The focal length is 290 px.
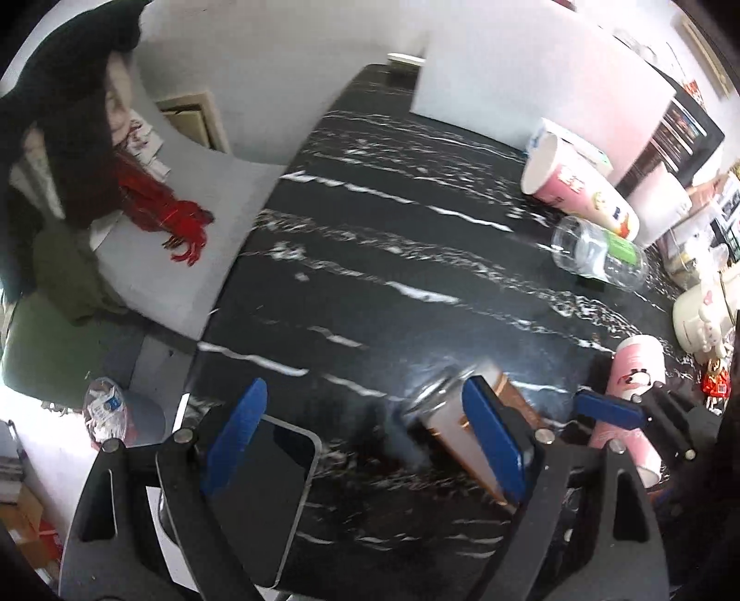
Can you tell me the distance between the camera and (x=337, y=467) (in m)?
0.174

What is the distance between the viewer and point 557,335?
0.225m

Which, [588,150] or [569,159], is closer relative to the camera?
[569,159]

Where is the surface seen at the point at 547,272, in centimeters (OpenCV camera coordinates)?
(19.1, -2.5, 25.4)

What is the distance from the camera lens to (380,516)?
15.9 centimetres

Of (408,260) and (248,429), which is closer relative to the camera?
(248,429)

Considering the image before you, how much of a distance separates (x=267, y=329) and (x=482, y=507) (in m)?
0.223

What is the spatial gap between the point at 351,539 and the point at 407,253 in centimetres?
24.1

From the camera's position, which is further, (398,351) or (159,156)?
(159,156)

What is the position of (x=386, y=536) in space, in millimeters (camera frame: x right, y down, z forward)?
(16, 175, 152)

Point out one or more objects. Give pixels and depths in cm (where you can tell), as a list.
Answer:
- pink paper cup (635, 388)
- clear plastic cup (598, 254)
- large pink cup (577, 189): 23.4 cm
- phone (252, 499): 15.2 cm
- chair (174, 163): 58.2 cm

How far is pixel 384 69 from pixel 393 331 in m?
0.520

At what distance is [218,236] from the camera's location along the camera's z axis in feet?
1.907

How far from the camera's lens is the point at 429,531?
0.154m

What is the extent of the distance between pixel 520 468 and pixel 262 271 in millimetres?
226

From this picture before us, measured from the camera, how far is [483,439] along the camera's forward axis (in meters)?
0.089

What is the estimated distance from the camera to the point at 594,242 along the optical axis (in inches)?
8.30

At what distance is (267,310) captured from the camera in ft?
0.714
